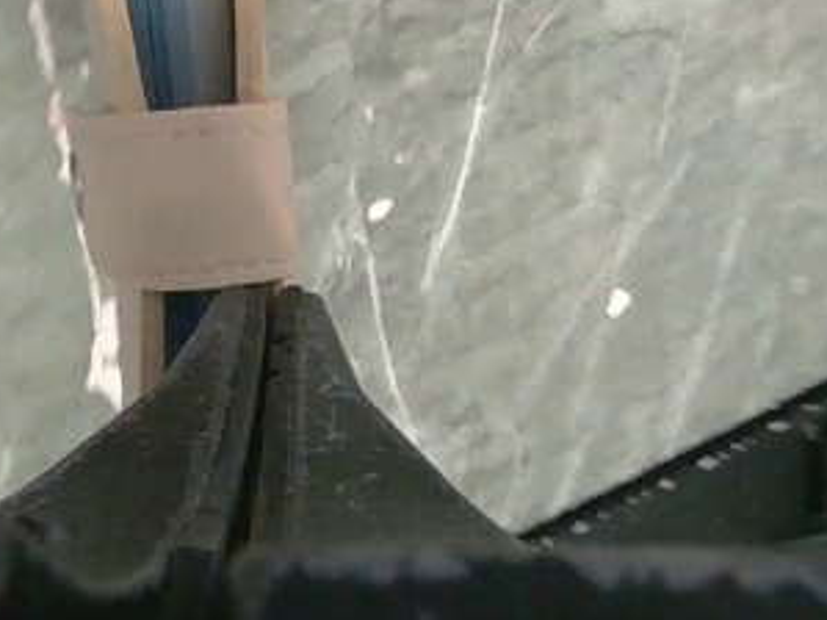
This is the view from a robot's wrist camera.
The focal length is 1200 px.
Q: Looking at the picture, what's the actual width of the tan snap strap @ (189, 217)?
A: The breadth of the tan snap strap @ (189, 217) is about 2.5 cm.
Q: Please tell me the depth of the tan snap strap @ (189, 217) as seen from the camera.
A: The distance between the camera and the tan snap strap @ (189, 217) comes out to 14.1 cm.
